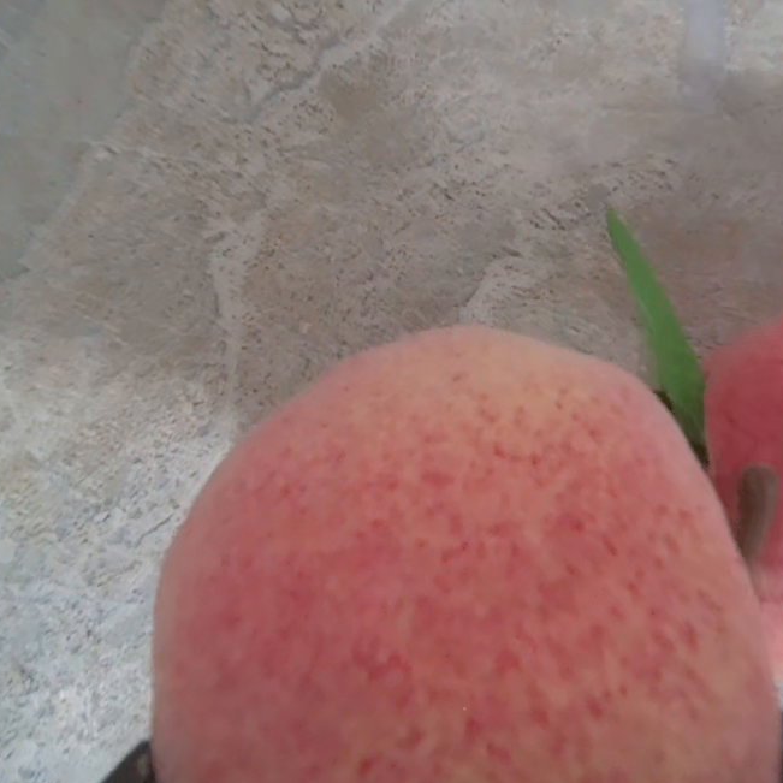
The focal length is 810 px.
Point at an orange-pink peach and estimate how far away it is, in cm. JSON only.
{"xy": [467, 741], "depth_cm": 6.8}
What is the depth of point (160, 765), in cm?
7.7
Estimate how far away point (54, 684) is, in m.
0.148
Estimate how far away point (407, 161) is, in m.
0.155
